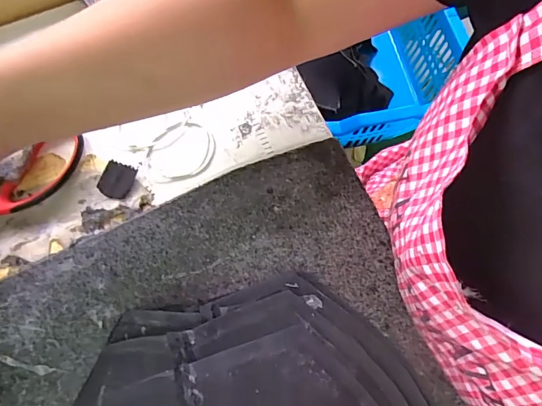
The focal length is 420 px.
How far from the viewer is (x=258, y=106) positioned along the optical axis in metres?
0.38

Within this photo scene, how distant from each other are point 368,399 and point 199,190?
0.646 ft

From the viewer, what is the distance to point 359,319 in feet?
1.01

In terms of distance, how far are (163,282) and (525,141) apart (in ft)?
0.83

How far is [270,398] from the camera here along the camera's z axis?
0.847 ft

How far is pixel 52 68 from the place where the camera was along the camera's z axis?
0.23 m

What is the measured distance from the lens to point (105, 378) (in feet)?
0.90

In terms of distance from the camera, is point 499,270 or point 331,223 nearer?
point 499,270

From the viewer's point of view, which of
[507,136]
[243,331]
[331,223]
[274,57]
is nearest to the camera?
[507,136]

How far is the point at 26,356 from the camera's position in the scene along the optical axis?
0.30 metres

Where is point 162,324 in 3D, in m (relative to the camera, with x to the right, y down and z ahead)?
(-0.071, 0.080, 0.275)

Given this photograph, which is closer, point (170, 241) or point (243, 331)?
point (243, 331)

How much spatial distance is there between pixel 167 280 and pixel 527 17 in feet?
0.90

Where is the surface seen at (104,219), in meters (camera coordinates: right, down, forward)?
(-0.139, 0.014, 0.347)

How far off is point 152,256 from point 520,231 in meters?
0.25

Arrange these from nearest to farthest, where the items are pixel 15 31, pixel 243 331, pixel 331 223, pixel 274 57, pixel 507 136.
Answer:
1. pixel 507 136
2. pixel 243 331
3. pixel 274 57
4. pixel 331 223
5. pixel 15 31

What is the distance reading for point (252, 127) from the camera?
37.6 cm

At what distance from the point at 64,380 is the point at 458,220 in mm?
284

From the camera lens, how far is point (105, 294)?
31.5 cm

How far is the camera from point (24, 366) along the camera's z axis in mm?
300

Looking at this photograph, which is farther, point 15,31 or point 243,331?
point 15,31

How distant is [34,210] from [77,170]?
49 millimetres

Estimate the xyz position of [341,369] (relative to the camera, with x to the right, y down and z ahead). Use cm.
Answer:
(4.7, 11.2, 27.9)
